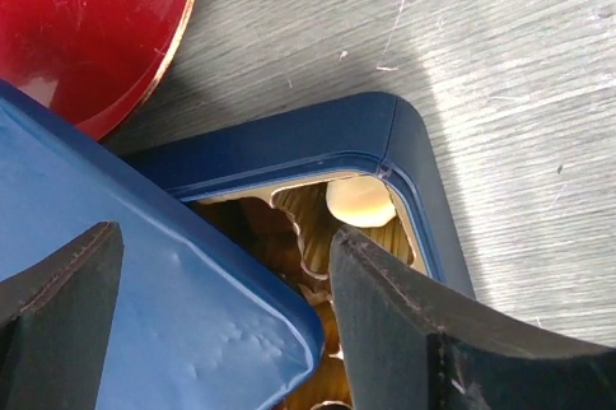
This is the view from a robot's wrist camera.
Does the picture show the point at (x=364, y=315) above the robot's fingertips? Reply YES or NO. NO.
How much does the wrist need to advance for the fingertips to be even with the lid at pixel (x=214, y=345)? Around 0.3 inches.
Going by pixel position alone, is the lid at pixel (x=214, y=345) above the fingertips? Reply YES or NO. NO.
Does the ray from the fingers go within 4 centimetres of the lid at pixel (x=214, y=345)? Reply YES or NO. NO.
